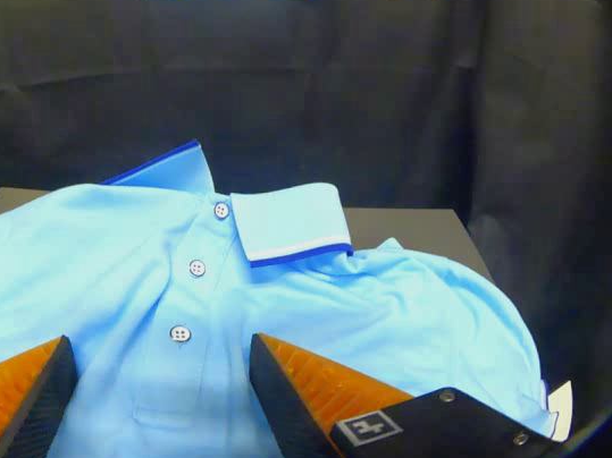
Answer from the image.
Between the dark tabletop located at 420,225 and pixel 98,0, how far is it? (in m) No need to be exact. Reply in plain English.
=> Straight-line distance, pixel 98,0 to the dark tabletop located at 420,225: 0.68 meters.
How far from the camera would you say the dark tabletop located at 420,225 is? (in m) No need to be exact. Answer in a sentence.
=> The distance between the camera and the dark tabletop located at 420,225 comes out to 0.26 meters.
depth of pixel 352,331
(in m) No need to be exact. Answer in a sentence.
=> Pixel 352,331 lies at roughly 0.17 meters from the camera.
Between pixel 483,147 and pixel 192,346, what's closest to the camera? Answer in a sentence.
=> In the comparison between pixel 483,147 and pixel 192,346, the closer to the camera is pixel 192,346.
